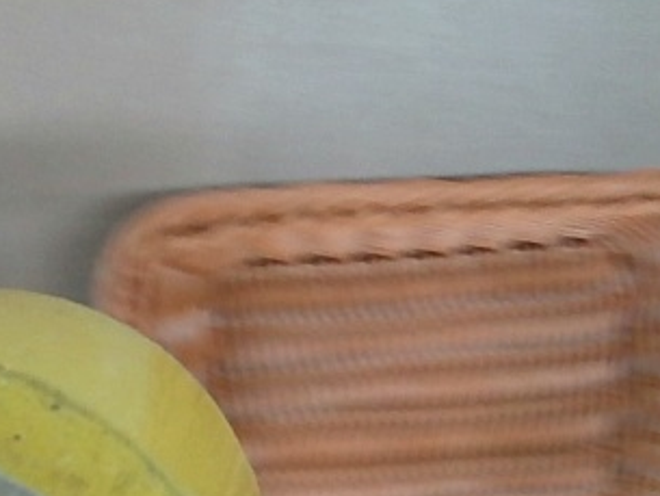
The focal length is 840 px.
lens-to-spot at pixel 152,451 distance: 4.3 inches
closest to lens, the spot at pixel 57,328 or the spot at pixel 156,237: The spot at pixel 57,328
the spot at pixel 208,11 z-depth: 12.3 inches
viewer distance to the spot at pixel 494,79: 13.1 inches
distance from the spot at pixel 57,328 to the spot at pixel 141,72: 8.0 inches
